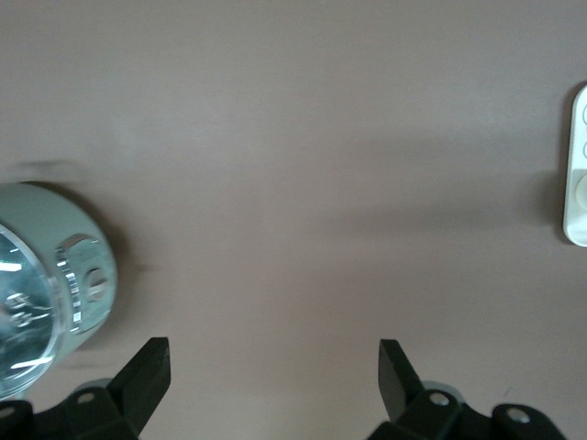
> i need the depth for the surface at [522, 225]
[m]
Somewhere near 0.495m.
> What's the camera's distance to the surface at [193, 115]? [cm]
Maybe 46.9cm.
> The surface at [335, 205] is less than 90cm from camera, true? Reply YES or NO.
YES.
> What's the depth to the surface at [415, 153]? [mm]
Maybe 475mm.
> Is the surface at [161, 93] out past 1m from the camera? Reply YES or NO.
NO.
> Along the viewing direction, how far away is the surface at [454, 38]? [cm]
Close to 44.3cm.
